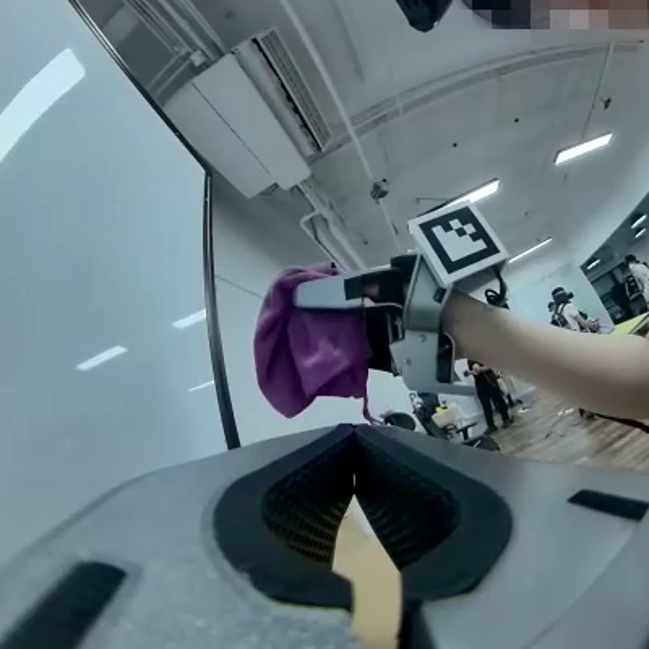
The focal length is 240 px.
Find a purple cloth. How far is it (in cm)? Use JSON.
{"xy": [309, 356], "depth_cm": 22.0}
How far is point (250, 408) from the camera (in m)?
1.12
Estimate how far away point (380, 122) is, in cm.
198.9
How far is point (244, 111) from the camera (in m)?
1.14
